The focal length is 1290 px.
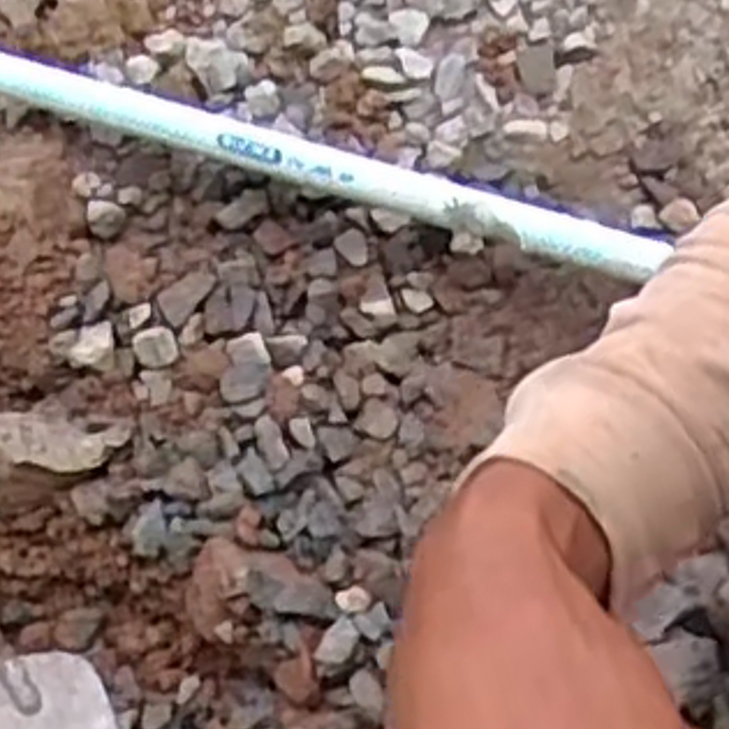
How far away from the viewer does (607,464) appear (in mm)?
341

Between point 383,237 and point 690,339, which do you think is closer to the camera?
point 690,339

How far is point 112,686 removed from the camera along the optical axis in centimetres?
85.1

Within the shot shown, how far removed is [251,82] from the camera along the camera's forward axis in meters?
0.840

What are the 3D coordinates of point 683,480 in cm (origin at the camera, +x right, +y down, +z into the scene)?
(8.7, 3.1, 36.5)

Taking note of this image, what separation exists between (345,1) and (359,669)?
1.397 feet

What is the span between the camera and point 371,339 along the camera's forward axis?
821mm

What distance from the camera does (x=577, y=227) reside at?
2.542 feet

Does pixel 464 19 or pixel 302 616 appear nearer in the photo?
pixel 302 616

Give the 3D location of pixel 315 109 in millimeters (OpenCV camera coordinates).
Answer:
(-32, -167, 838)

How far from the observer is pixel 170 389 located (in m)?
0.805

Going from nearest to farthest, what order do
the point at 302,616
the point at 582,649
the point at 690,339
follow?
the point at 582,649, the point at 690,339, the point at 302,616

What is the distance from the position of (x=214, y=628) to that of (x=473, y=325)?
9.67 inches

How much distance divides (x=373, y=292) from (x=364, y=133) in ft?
0.349

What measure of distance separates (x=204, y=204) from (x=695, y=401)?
0.520 m

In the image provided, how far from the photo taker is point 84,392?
807mm

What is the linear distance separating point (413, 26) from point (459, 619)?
616 mm

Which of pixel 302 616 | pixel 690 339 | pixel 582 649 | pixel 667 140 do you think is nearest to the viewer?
pixel 582 649

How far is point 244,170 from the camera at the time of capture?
0.822 meters

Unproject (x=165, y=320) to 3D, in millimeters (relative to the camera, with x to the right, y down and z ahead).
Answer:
(-126, -28, 815)

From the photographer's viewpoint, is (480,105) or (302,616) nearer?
(302,616)

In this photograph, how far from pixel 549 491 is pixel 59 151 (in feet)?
1.932

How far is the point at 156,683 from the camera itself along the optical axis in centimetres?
84.2
